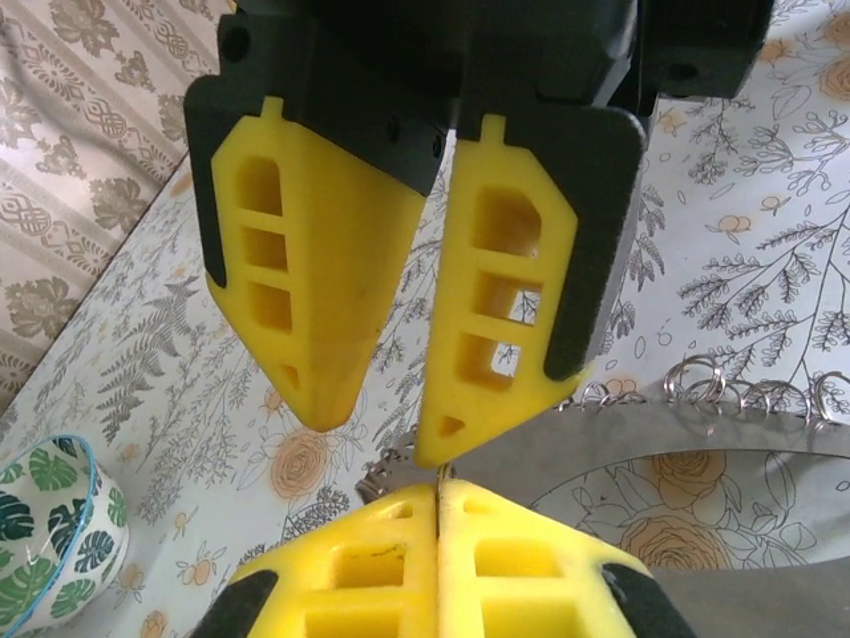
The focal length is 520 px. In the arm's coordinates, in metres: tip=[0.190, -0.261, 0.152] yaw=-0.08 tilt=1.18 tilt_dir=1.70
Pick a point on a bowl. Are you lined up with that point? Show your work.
Bowl: at (63, 511)
Where the gripper would land if it went straight down: (610, 620)
Offset right in the picture ~ -0.335 m
Offset up in the picture ~ 0.084 m
Picture right, in the arm's axes = (cos(yaw), sin(yaw)) = (cos(-0.08), sin(-0.08)) = (0.997, -0.080)
Picture up, in the arm's axes = (-sin(yaw), cos(yaw)) = (0.080, 0.997)
Move = offset right * picture right + offset up * picture up = -0.335 * (0.997, -0.080) + 0.084 * (0.080, 0.997) = (-0.327, 0.111) m
Goal = tip + move = (0.190, -0.261) + (-0.327, 0.111) = (-0.137, -0.150) m
Distance to move = sqrt((-0.327)**2 + 0.111**2) = 0.345 m
Lined up (within 0.02 m)? 0.345 >= 0.02, so no
